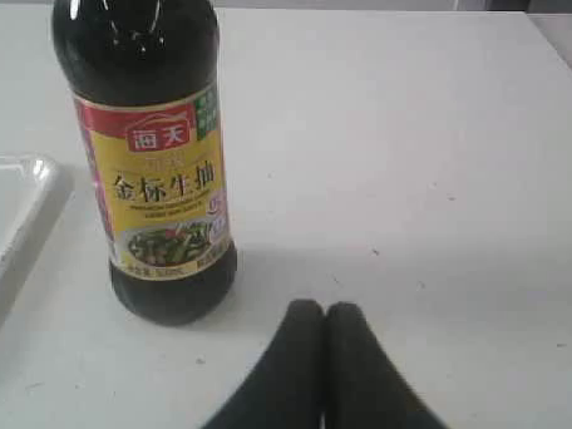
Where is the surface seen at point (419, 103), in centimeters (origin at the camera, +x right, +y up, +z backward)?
(11.3, 9.4, -51.5)

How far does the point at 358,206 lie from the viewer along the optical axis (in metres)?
0.41

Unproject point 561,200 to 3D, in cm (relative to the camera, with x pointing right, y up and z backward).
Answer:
(18.5, 1.0, -40.8)

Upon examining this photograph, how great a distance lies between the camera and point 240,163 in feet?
1.48

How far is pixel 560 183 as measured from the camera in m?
0.42

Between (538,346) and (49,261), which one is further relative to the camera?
(49,261)

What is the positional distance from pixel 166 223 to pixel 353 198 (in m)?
0.17

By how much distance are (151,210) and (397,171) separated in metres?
0.22

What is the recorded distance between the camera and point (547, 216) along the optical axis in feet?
1.30

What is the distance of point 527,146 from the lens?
0.46 metres

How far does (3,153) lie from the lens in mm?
465

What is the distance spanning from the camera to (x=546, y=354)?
1.017 ft

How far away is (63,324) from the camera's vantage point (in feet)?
1.11

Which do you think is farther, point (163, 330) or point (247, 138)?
point (247, 138)

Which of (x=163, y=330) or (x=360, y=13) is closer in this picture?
(x=163, y=330)

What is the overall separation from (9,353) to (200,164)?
14.6 centimetres

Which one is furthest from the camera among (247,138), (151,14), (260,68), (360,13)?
(360,13)

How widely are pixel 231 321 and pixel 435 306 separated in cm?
11.1

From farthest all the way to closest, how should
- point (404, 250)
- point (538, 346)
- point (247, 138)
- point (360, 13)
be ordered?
point (360, 13) > point (247, 138) > point (404, 250) > point (538, 346)

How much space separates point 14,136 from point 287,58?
0.25m

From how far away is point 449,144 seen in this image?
1.521 ft

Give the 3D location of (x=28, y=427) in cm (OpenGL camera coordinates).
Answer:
(-11.4, -9.4, -29.1)

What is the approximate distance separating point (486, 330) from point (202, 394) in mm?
148
